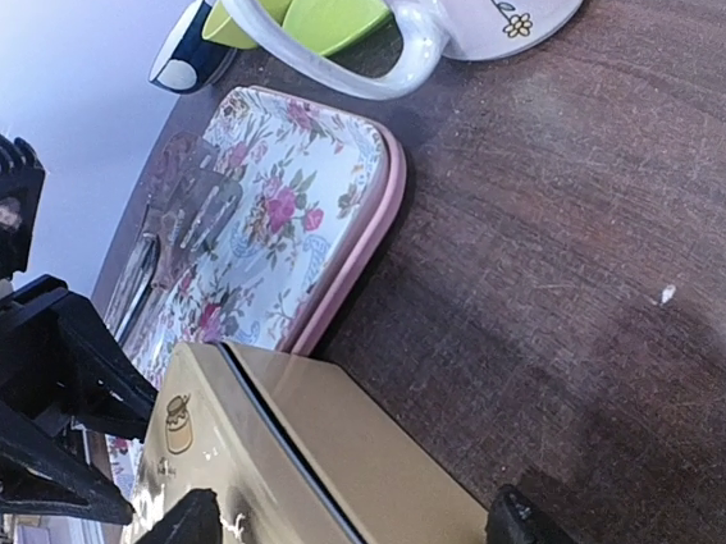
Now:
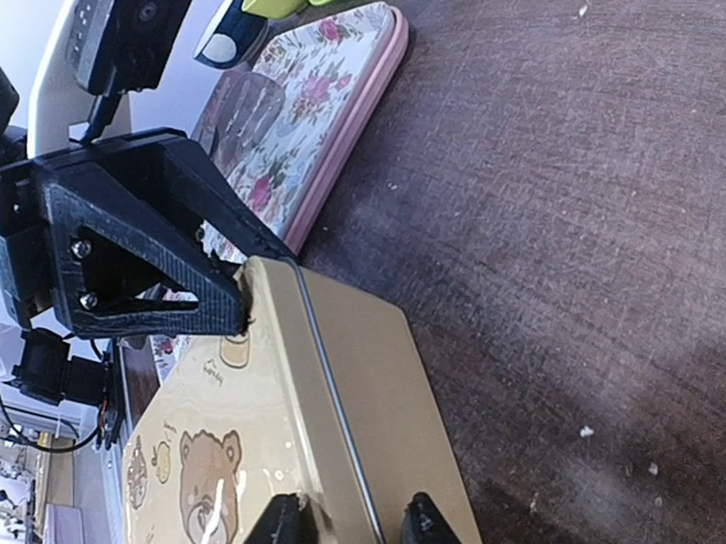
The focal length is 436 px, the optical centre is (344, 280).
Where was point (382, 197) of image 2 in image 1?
hidden
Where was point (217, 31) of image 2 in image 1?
[173, 56]
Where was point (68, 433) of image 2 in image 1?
hidden
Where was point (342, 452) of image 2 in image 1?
out of view
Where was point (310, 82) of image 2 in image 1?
[272, 186]
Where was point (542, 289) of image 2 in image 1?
out of view
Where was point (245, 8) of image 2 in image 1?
[205, 36]
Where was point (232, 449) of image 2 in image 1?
out of view
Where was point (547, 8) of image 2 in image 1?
[617, 254]
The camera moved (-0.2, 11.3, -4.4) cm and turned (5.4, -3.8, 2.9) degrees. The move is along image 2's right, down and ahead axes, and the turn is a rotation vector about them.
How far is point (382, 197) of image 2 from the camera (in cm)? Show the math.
Match in image 1: hidden, so can't triangulate
Depth ≈ 19.5 cm
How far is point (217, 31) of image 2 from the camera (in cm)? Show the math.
Match in image 1: (173, 56)
Lens distortion: too large to triangulate
Depth ≈ 42.1 cm
